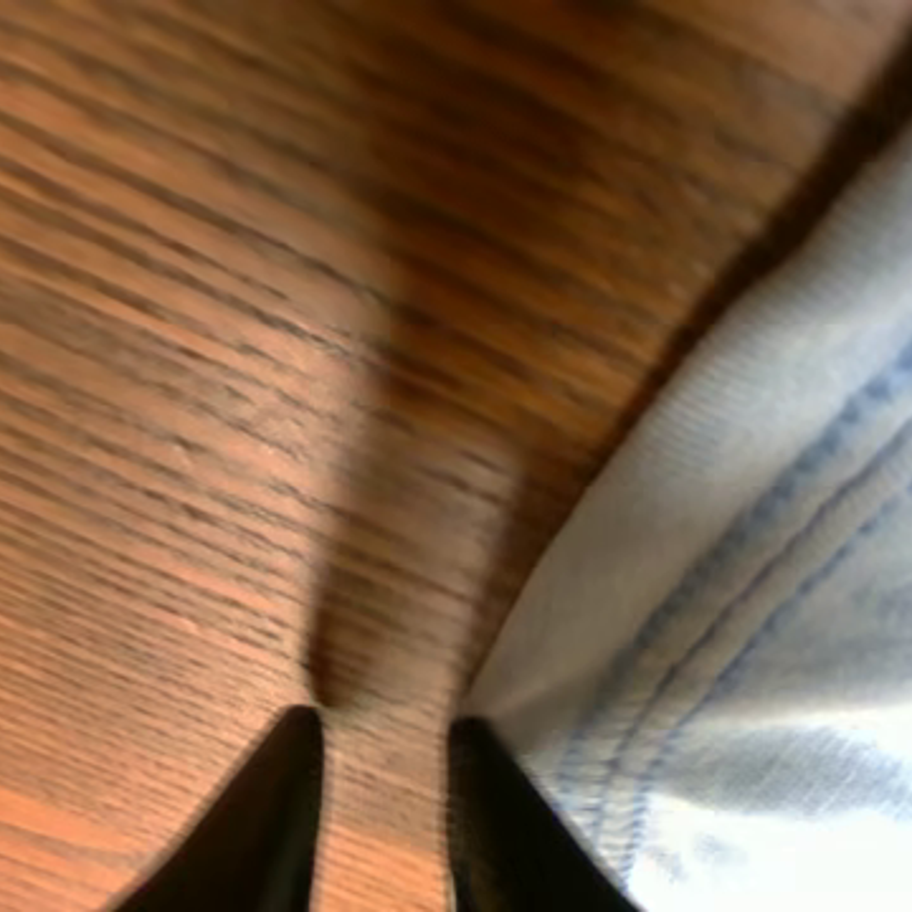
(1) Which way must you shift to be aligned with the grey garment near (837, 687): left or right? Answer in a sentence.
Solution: Relative to the end effector, the grey garment falls on the right.
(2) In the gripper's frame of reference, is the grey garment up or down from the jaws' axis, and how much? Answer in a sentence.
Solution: In the end effector frame, the vertical misalignment between the approach axis and the grey garment is 1.7 cm up.
